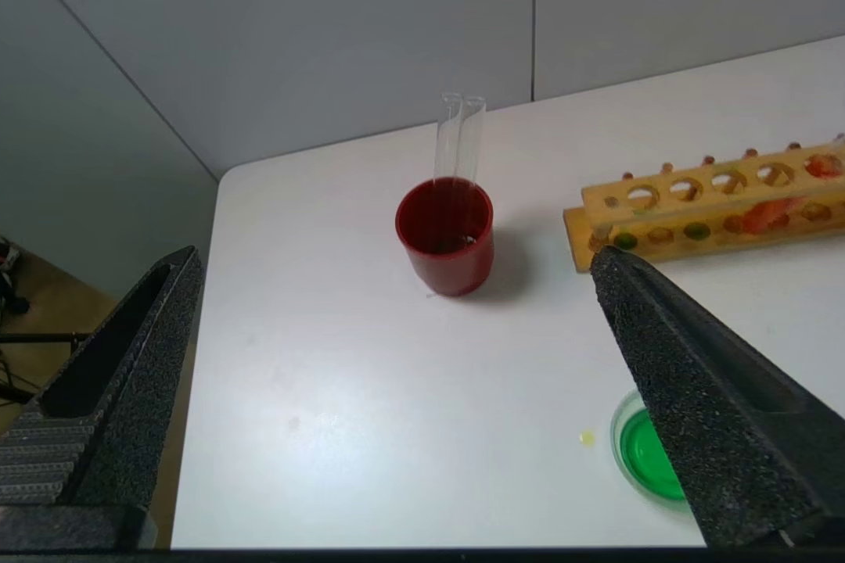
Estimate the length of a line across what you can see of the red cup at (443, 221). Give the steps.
Actual size ~ 10.9 cm
Opposite edges: (443, 177), (445, 295)
Size in pixels = sqrt((445 - 443)**2 + (295 - 177)**2) = 118 px
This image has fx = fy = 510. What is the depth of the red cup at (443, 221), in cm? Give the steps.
Depth = focal length * actual size / size in pixels = 510 * 10.9 / 118 = 47.1 cm
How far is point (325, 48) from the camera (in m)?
0.506
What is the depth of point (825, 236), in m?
0.424
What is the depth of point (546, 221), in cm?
50.2
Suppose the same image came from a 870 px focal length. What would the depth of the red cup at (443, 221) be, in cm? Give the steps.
Depth = focal length * actual size / size in pixels = 870 * 10.9 / 118 = 80.4 cm
